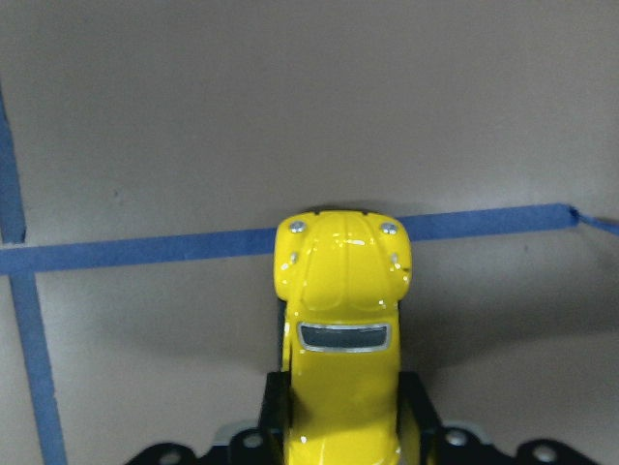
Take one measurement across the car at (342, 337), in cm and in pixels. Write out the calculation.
Real span ≈ 3.9 cm
Edges: (281, 337), (399, 337)
Apparent span = 399 - 281 = 118 px
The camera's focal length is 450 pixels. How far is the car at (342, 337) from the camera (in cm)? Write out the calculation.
Depth = focal length * real span / apparent span = 450 * 3.9 / 118 = 14.9 cm
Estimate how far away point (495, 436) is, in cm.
18.7
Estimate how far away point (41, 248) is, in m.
0.175
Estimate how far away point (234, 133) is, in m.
0.169
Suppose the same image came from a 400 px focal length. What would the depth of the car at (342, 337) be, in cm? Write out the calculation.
Depth = focal length * real span / apparent span = 400 * 3.9 / 118 = 13.2 cm
